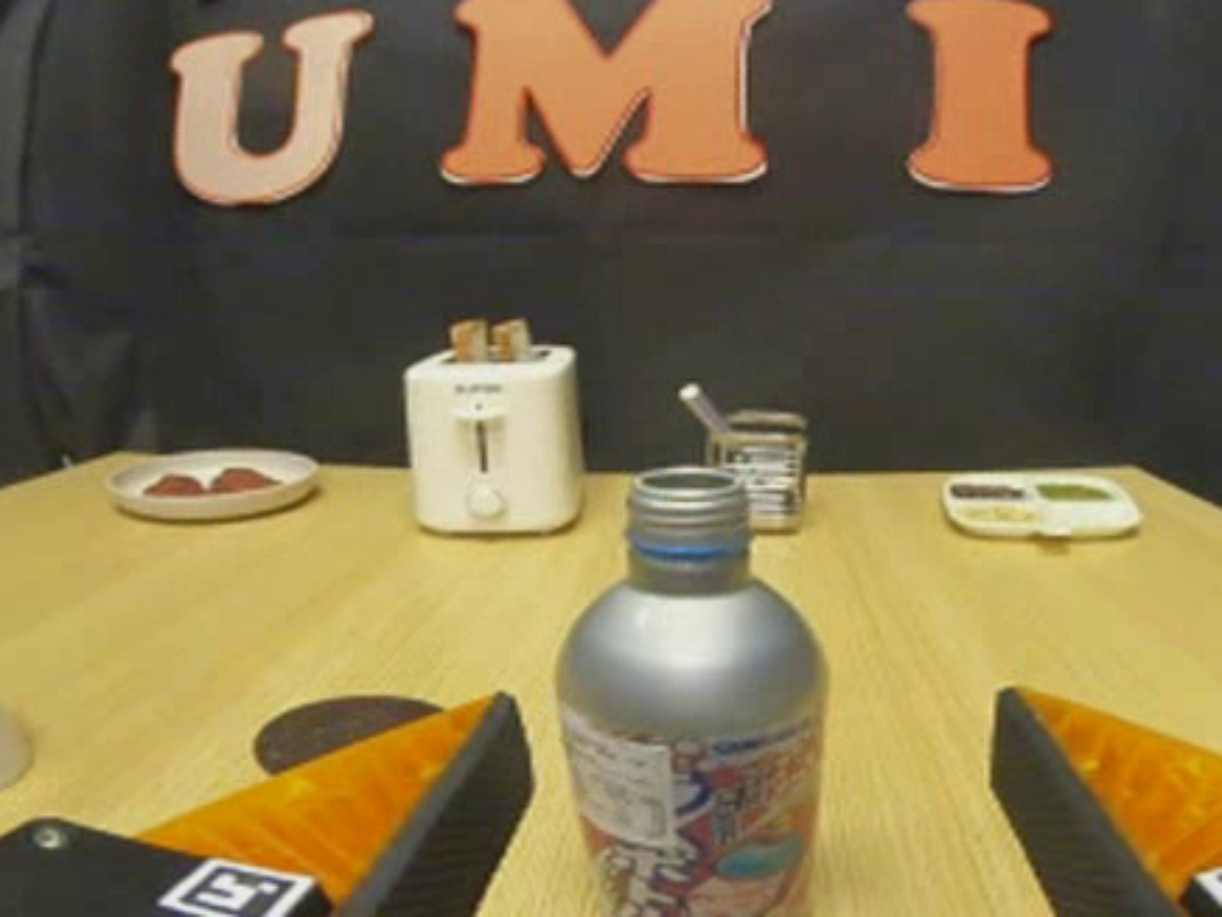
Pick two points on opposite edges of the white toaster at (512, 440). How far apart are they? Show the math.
Actual span ~ 14.1 cm
Opposite edges: (407, 447), (577, 437)
Span in pixels = sqrt((577 - 407)**2 + (447 - 437)**2) = 170 px
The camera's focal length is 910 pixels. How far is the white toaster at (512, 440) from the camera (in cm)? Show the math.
Depth = focal length * actual span / span in pixels = 910 * 14.1 / 170 = 75.5 cm
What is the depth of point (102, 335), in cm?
103.8
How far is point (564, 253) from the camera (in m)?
0.999
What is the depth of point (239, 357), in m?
1.037
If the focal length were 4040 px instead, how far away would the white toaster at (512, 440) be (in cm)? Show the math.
Depth = focal length * actual span / span in pixels = 4040 * 14.1 / 170 = 335.1 cm
